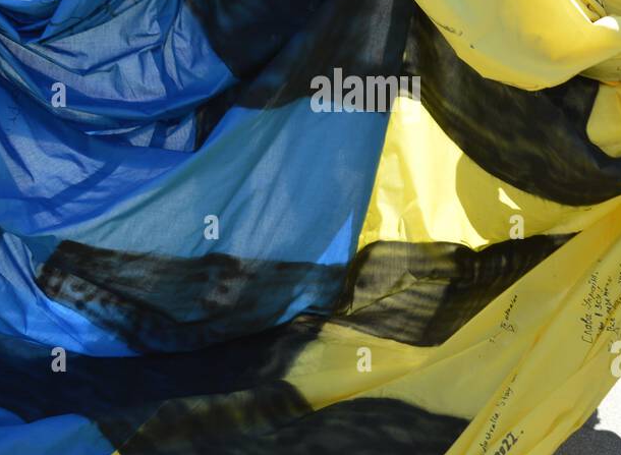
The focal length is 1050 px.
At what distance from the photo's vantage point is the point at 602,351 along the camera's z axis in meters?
3.46

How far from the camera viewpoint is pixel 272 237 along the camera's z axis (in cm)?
359

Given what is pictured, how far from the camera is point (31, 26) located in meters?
3.53

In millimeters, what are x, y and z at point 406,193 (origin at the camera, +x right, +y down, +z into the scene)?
(338, -118, 3689)

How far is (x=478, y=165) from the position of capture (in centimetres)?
362

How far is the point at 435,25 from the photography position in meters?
3.44

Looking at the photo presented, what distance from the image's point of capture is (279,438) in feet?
11.1

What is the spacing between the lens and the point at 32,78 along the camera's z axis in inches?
142

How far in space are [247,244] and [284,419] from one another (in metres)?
0.59

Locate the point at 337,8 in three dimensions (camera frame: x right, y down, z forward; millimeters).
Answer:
(90, -729, 3467)

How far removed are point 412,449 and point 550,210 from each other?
91 cm

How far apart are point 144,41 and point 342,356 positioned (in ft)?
4.16

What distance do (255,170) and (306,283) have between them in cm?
44

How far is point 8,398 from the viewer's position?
349 cm

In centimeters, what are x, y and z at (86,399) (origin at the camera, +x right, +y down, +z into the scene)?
(-72, 55, 348)

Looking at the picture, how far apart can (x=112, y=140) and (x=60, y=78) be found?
0.90 feet

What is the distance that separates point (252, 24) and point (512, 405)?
1.53 meters

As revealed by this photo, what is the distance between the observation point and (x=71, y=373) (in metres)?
3.58
